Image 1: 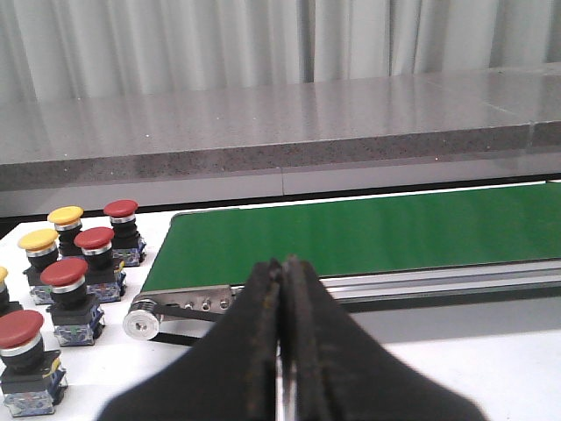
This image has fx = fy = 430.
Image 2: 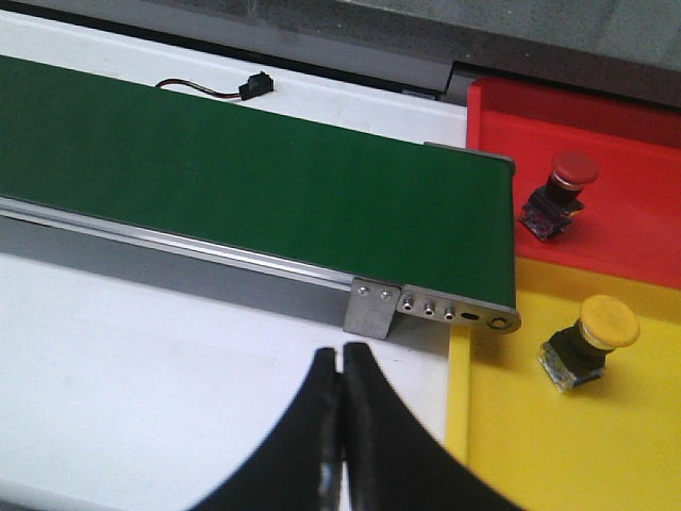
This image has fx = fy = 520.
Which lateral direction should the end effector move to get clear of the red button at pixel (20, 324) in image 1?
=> right
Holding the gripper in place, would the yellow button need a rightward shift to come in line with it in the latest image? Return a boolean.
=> False
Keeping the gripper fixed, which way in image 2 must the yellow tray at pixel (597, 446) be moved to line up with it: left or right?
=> left
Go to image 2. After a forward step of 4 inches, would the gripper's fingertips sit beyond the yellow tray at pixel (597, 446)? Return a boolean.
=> False
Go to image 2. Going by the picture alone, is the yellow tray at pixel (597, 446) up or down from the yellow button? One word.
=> down
